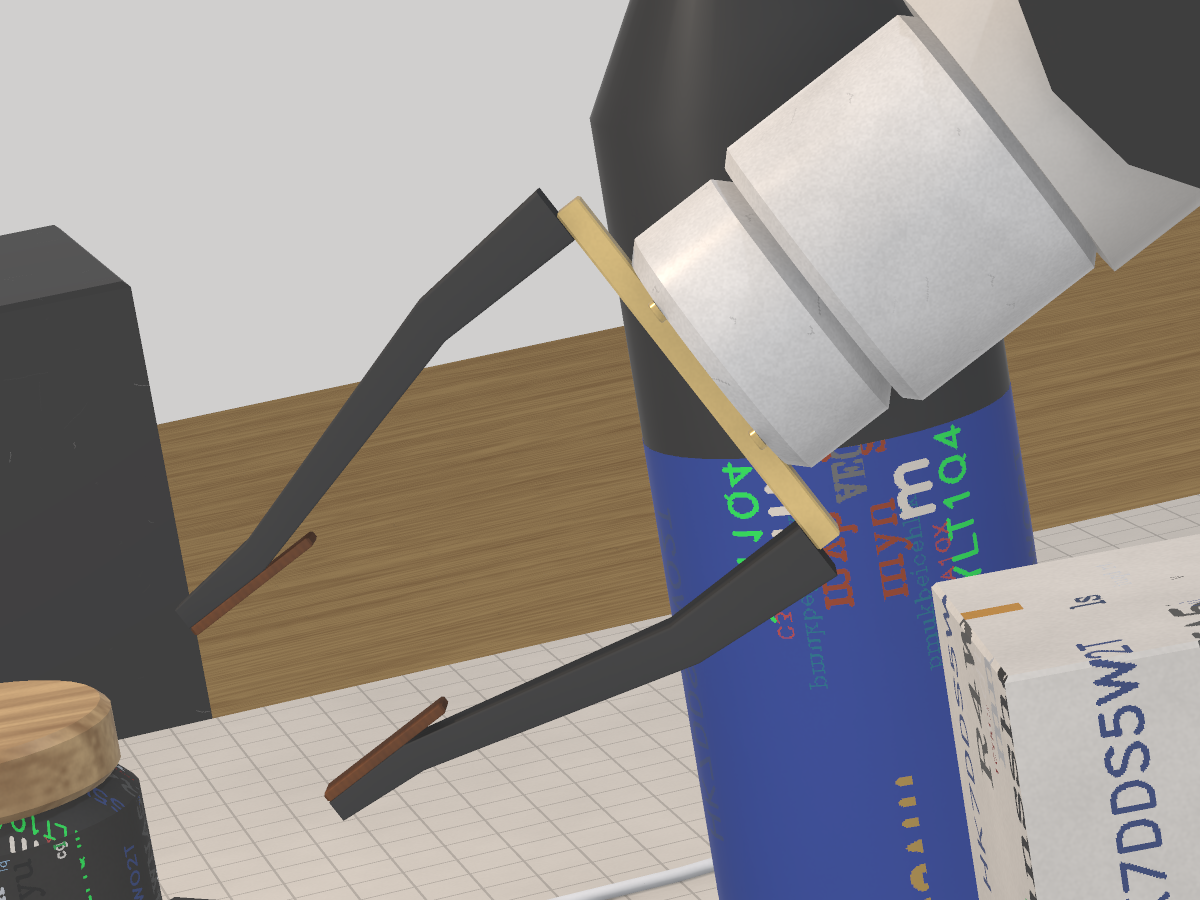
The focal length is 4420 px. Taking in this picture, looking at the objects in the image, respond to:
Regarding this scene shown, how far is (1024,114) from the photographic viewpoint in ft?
2.957

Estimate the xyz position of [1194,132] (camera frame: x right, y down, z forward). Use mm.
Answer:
(120, -64, 893)

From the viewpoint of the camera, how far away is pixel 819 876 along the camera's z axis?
1.030 meters

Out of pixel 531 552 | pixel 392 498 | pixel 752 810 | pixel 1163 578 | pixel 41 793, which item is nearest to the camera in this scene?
pixel 1163 578

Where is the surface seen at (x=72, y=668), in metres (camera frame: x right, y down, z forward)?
(-0.325, 0.135, 2.727)

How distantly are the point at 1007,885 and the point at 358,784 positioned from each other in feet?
0.994

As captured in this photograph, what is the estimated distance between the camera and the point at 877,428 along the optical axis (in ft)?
3.295

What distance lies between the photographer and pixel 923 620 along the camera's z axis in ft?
3.329

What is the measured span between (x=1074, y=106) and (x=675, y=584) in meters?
0.193

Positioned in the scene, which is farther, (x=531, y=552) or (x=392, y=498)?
(x=392, y=498)

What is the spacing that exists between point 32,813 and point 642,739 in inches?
19.19

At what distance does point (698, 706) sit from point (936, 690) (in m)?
0.061

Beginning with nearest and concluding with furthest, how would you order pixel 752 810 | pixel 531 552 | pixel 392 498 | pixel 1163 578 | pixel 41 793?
1. pixel 1163 578
2. pixel 41 793
3. pixel 752 810
4. pixel 531 552
5. pixel 392 498

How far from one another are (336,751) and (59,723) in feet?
1.664

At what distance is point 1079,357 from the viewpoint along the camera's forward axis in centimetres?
496.0

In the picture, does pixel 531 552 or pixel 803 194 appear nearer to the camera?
pixel 803 194

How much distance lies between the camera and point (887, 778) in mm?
1020

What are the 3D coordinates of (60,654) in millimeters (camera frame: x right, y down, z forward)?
(-332, 126, 2723)

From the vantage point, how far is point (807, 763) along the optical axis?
40.29 inches

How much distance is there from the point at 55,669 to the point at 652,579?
1600mm

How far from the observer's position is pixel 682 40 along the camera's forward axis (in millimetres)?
1000

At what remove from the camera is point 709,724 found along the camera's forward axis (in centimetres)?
104.2

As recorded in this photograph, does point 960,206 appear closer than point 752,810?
Yes
